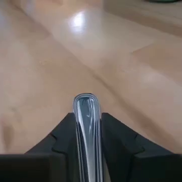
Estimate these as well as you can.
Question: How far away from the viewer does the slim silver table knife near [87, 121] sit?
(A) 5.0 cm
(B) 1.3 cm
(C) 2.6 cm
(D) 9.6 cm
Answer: (D)

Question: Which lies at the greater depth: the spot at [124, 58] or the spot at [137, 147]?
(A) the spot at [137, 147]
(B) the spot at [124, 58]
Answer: (B)

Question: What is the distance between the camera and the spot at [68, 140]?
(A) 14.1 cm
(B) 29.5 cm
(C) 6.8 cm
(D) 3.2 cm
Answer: (C)

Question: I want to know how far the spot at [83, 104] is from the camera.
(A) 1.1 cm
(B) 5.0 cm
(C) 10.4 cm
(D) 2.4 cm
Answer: (C)

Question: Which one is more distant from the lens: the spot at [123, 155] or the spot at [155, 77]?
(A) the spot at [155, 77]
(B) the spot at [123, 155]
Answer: (A)

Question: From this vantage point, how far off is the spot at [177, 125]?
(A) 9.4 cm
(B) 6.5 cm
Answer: (A)

